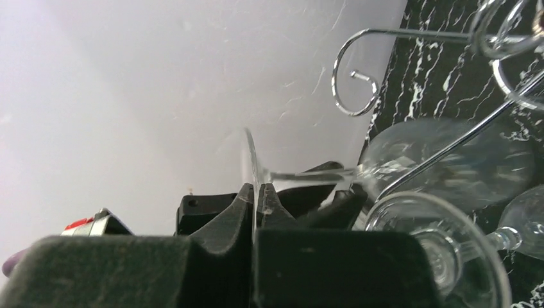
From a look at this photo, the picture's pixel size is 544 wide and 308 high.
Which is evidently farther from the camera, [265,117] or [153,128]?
[265,117]

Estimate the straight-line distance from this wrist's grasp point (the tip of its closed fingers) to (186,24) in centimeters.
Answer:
40.0

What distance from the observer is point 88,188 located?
0.505 meters

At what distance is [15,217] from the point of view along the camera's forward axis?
0.484 metres

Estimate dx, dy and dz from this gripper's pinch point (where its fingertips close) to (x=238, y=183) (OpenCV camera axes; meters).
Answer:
(-0.065, 0.039, 0.452)

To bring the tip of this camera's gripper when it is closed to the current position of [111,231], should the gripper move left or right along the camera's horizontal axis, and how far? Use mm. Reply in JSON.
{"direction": "left", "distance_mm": 87}

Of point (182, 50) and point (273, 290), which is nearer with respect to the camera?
point (273, 290)

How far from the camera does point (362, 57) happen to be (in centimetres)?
58.0

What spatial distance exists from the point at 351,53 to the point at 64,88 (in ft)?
1.698

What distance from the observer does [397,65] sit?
56.3cm

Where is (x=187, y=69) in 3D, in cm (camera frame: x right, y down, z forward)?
(-14.7, -15.0, 47.6)

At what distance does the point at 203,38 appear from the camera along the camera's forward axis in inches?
18.31

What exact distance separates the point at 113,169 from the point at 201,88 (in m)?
0.217

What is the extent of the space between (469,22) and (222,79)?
16.25 inches

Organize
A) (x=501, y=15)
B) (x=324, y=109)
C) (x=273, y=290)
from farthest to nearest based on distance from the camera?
(x=324, y=109) → (x=501, y=15) → (x=273, y=290)

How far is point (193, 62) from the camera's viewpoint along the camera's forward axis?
0.475 metres

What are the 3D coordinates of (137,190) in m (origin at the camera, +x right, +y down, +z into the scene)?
(-0.261, 0.066, 0.535)

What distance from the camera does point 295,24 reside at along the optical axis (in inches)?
19.92

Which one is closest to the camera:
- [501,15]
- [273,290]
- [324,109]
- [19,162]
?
[273,290]

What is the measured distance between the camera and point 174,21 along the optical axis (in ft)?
1.446

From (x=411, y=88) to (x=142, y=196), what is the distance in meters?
0.562

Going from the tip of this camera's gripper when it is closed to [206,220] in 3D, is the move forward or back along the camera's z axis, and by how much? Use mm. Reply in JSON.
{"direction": "forward", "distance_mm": 48}

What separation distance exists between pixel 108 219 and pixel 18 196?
45.8 cm

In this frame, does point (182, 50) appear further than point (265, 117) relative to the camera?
No

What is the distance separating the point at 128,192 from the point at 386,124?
0.536 metres

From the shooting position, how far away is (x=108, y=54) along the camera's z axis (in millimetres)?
430

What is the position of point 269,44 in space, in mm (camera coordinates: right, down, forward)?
(-6, -204, 505)
